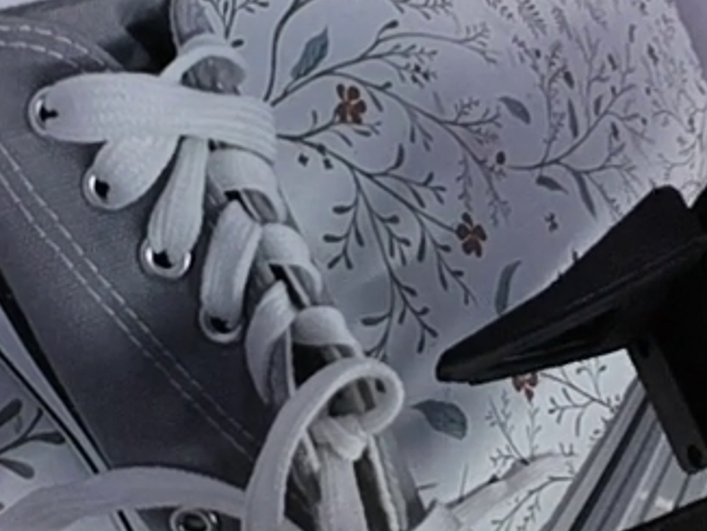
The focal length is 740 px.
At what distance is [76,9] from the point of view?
12.6 centimetres

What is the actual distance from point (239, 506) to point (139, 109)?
0.221 ft

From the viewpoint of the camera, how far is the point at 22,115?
11.7 cm

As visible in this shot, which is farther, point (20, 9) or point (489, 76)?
point (489, 76)

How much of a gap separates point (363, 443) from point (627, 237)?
0.105 m

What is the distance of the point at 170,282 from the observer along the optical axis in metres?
0.131

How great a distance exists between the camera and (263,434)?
13.6 cm

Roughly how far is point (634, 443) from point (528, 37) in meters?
0.216

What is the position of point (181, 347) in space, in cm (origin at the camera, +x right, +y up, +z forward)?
(-3.1, -1.5, 13.2)

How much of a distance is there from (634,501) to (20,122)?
33.9cm

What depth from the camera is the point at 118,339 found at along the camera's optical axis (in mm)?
126

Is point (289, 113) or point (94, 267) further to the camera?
point (289, 113)

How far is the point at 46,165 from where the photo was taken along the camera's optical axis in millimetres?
120

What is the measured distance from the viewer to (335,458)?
4.41 inches

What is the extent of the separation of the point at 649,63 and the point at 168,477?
1.618 feet

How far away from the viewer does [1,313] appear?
0.128 meters

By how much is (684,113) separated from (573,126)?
22.6cm

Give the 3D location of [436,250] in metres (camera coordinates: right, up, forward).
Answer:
(0.030, 0.005, 0.267)

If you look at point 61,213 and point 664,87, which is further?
point 664,87

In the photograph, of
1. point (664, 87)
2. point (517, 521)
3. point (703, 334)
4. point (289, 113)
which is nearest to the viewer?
point (703, 334)

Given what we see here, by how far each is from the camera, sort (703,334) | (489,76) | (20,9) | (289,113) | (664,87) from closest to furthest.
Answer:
(20,9), (703,334), (289,113), (489,76), (664,87)

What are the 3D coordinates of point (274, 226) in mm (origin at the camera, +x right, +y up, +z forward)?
(-14, 7, 131)

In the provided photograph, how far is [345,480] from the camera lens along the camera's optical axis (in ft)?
0.367
